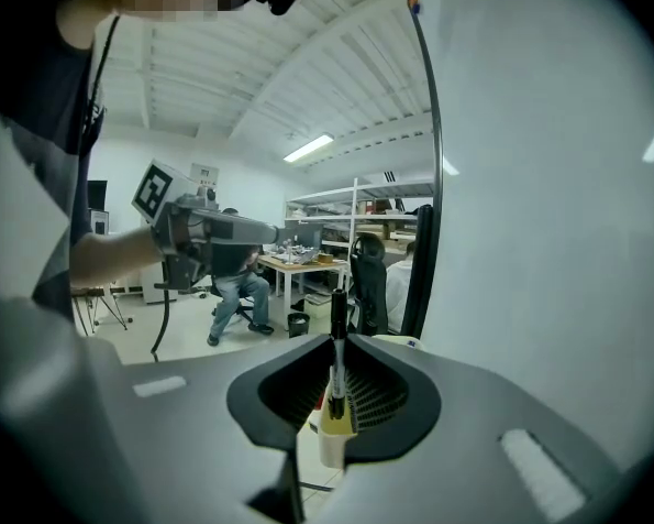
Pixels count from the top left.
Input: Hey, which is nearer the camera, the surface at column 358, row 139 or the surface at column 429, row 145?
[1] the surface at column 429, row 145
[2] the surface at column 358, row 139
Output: 1
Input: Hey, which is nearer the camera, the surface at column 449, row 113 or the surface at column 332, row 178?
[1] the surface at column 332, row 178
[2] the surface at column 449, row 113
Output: 2
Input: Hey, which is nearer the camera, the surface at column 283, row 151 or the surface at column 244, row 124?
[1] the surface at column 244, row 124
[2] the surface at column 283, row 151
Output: 1
